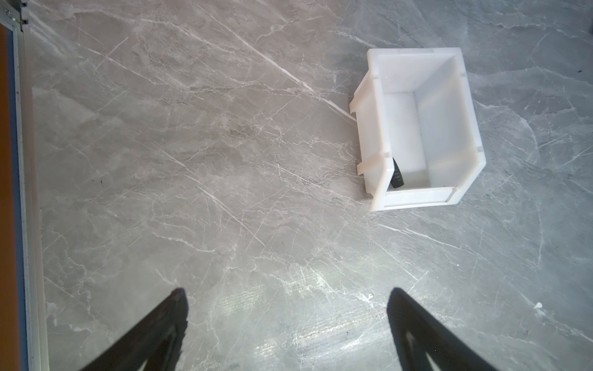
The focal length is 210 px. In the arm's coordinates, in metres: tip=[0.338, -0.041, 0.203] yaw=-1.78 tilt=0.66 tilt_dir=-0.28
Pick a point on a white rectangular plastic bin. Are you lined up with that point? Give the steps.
White rectangular plastic bin: at (412, 106)
Where the gripper would land, going straight down: (280, 251)
Gap right in the image ≈ 0.207 m
Gap up in the image ≈ 0.205 m
Image right, in the arm's axes = (cos(yaw), sin(yaw)) = (cos(-1.78), sin(-1.78)) = (-0.208, -0.978)
Image up, in the arm's axes = (-sin(yaw), cos(yaw)) = (0.978, -0.208)
Move = gap right · image right + gap up · image up = 0.207 · (-0.208, -0.978) + 0.205 · (0.978, -0.208) = (0.157, -0.245) m
Target = tip + move = (0.338, -0.041) + (0.157, -0.245) = (0.495, -0.286) m
Length of the move = √(0.157² + (-0.245)²) = 0.291 m
Lined up (within 0.02 m)? 0.291 ≥ 0.02, so no
